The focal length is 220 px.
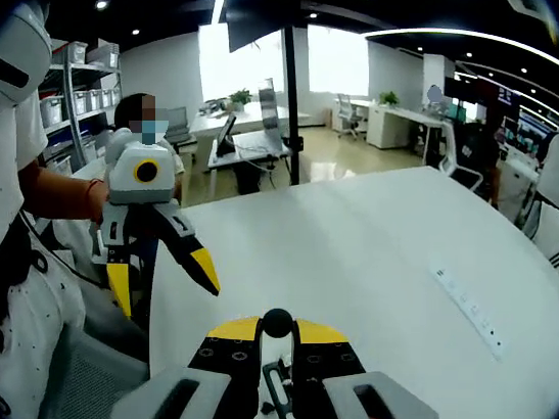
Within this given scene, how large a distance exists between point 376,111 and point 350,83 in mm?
1472

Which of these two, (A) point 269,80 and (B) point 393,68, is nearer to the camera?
(A) point 269,80

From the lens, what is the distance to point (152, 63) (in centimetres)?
270.0

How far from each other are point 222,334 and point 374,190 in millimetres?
699

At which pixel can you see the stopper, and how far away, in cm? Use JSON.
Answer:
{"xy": [277, 320], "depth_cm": 11.3}

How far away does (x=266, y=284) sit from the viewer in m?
0.389

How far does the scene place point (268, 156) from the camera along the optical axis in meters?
0.676

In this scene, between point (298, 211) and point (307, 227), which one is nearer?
point (307, 227)

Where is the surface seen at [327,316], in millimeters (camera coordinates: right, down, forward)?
(82, 179, 328)

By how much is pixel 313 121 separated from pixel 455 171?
3348 mm

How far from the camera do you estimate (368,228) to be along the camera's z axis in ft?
1.698

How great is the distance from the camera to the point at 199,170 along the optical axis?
8.995 feet

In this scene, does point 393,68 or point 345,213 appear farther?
point 393,68

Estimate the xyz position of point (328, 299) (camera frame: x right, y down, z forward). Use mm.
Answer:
(88, 160, 355)

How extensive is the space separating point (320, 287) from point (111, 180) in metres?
0.367

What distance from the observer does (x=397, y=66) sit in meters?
4.020

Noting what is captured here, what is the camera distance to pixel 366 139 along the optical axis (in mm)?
3776

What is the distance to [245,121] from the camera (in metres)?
1.921
